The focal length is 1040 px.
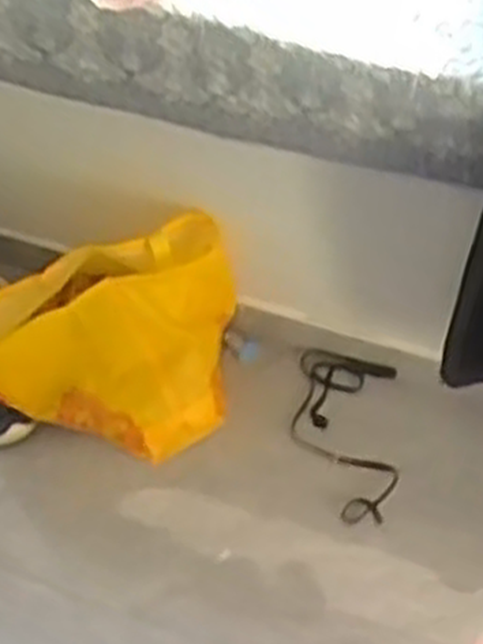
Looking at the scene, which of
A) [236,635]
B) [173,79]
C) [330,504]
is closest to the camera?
[173,79]

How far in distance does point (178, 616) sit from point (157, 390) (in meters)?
0.303

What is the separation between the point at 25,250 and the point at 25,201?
12.6 cm

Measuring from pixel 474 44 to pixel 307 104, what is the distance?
0.189 m

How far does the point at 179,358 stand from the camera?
1413 mm

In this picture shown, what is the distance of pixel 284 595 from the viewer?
1.326 metres

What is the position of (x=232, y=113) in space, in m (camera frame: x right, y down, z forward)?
(-0.007, -0.215, 1.118)

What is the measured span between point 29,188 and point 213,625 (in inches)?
25.65

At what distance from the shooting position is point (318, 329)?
1464 millimetres

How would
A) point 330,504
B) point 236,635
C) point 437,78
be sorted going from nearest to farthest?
point 437,78, point 236,635, point 330,504

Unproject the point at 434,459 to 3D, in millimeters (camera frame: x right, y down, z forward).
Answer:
(264, 188, 1397)

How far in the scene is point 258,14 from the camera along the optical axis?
101.6 cm

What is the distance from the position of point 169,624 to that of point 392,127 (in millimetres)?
678

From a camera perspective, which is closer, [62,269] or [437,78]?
[437,78]

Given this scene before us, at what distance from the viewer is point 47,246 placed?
1.609 m

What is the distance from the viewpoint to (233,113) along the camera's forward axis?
3.666 feet

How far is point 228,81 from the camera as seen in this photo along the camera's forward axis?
3.537 feet

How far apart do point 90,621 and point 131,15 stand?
750mm

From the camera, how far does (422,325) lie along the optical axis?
1.372 m

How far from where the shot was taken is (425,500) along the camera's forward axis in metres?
1.382

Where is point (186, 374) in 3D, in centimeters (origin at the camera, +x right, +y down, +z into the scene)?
(-7.4, 7.3, 143.0)

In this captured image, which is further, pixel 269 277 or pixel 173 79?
pixel 269 277

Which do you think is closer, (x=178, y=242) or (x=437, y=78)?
(x=437, y=78)
